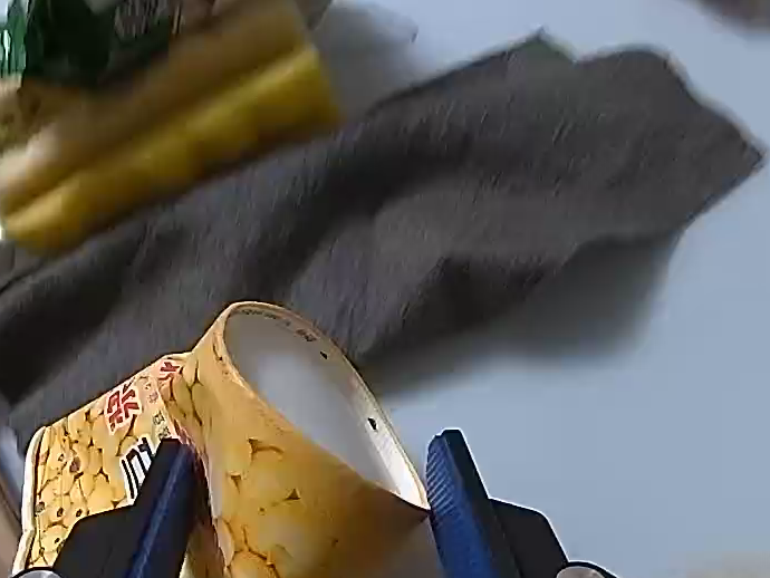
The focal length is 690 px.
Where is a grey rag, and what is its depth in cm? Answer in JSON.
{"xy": [407, 225], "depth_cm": 17.0}
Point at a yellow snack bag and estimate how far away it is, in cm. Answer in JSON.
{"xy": [314, 488], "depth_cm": 10.1}
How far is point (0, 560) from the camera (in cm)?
15.9
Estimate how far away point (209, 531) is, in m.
0.107
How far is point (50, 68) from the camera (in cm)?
17.5
